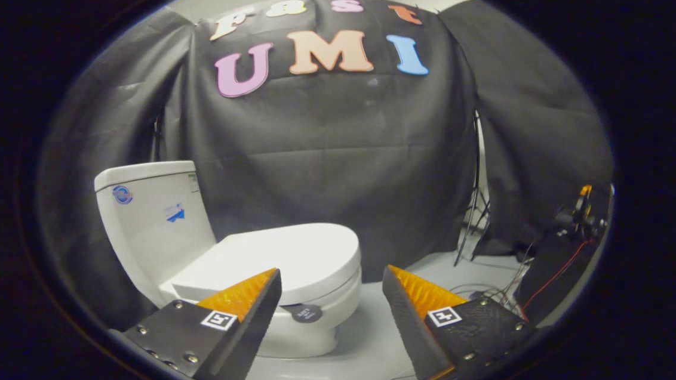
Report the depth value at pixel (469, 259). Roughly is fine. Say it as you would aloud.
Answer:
Nine hundred seventy-nine millimetres.
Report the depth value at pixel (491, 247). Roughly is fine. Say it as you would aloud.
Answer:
Nine hundred thirty-two millimetres.
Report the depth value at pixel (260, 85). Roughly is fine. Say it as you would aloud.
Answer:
Seven hundred twenty-nine millimetres.
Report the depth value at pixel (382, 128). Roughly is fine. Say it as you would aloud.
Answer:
Seven hundred ninety-three millimetres.
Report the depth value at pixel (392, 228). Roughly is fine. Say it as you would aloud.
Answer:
Eight hundred sixty-five millimetres.
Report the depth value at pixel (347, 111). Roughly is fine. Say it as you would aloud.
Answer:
Seven hundred seventy-six millimetres.
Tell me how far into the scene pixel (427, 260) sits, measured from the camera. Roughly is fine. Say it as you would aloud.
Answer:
One thousand sixty-seven millimetres.
